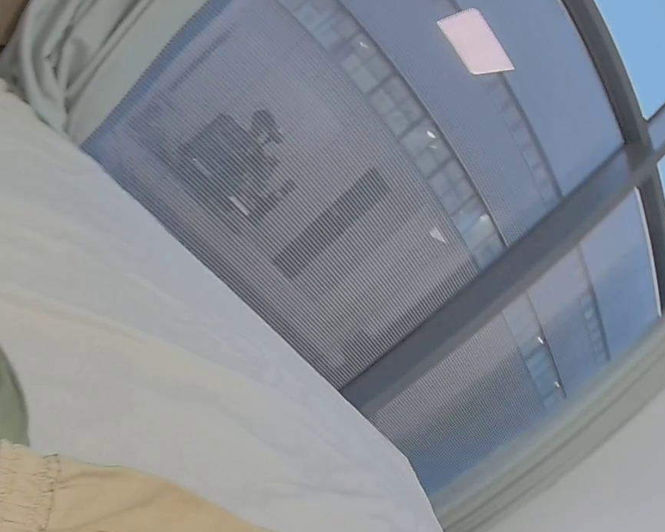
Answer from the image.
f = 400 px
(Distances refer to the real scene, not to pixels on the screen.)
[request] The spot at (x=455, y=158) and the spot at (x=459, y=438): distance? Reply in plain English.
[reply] Around 1.16 meters, point to point.
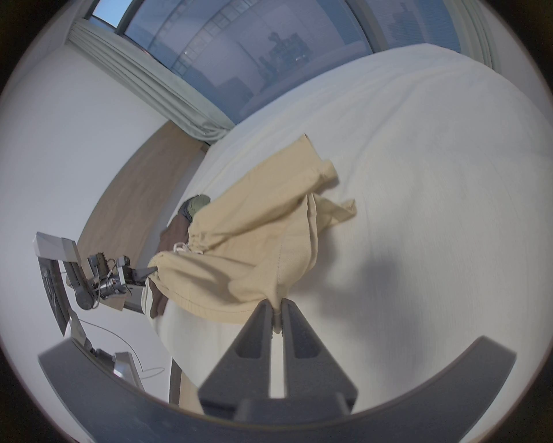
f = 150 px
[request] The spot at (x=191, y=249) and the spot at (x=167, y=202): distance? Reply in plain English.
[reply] Around 0.79 meters, point to point.
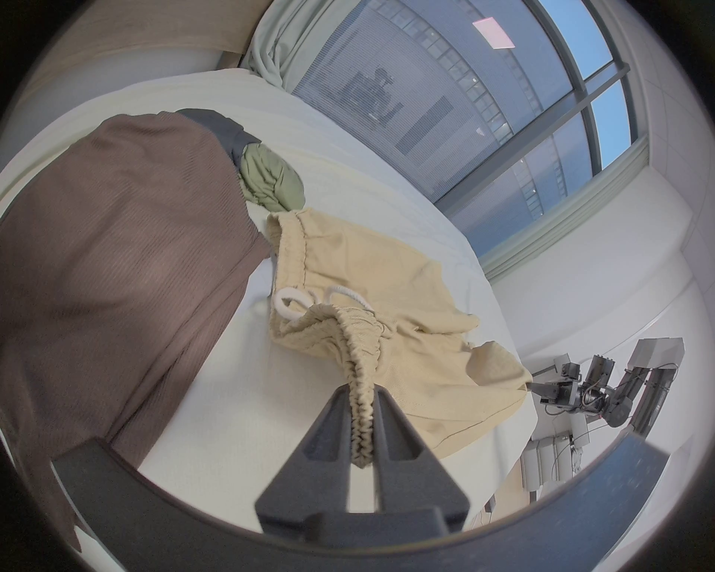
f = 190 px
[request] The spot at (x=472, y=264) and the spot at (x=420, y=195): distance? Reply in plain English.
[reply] Around 0.53 meters, point to point.
